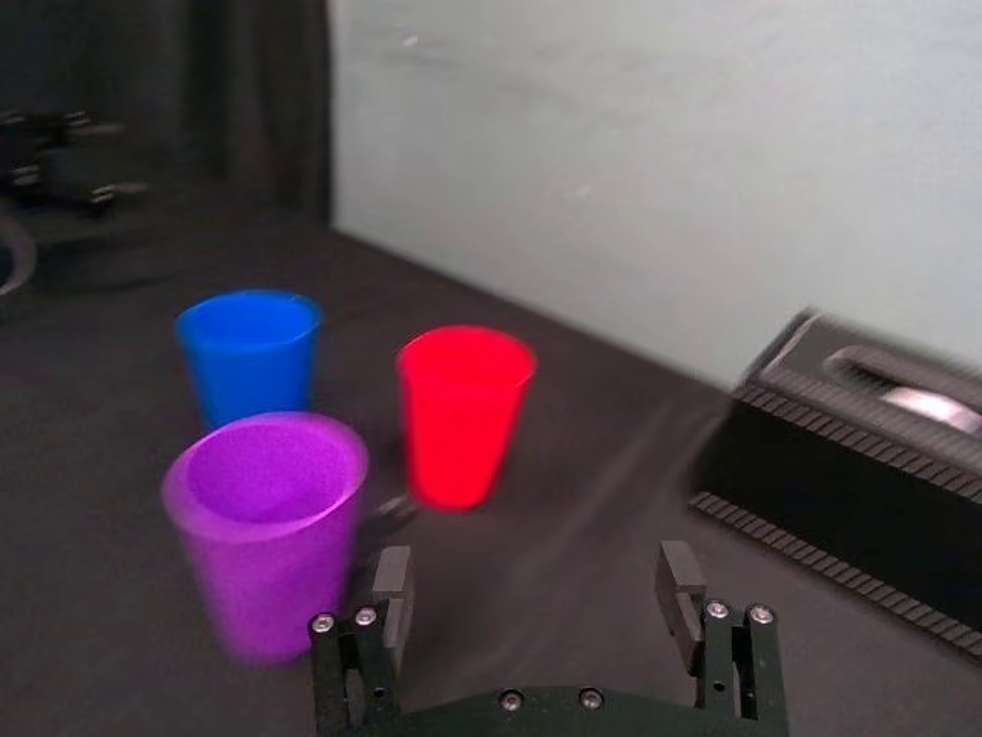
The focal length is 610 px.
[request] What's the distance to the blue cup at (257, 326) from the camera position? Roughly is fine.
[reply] 34 centimetres.
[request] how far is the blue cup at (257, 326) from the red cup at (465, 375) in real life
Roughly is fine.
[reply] 12 centimetres.
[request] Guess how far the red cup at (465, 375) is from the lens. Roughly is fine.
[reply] 34 centimetres.
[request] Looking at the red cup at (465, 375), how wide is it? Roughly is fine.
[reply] 6 centimetres.
